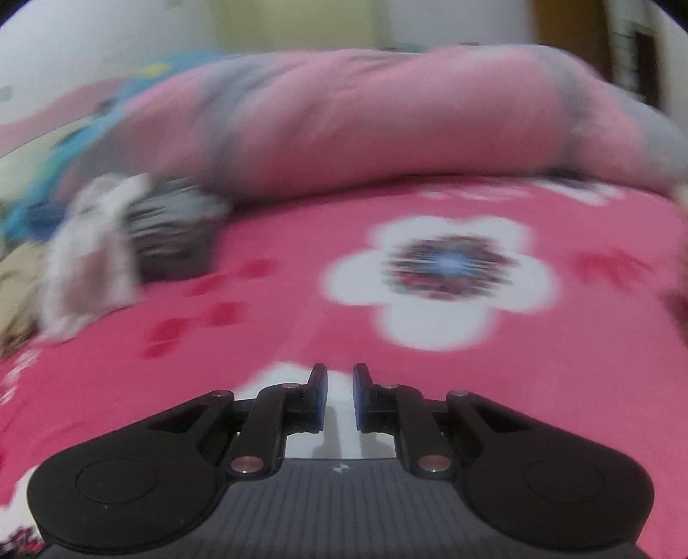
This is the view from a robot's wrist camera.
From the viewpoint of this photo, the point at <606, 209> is 372 mm away.
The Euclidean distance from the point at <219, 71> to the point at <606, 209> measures 668 mm.
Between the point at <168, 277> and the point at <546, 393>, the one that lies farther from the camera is the point at <168, 277>.
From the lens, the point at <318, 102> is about 406 mm away.
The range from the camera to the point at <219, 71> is 407 mm.
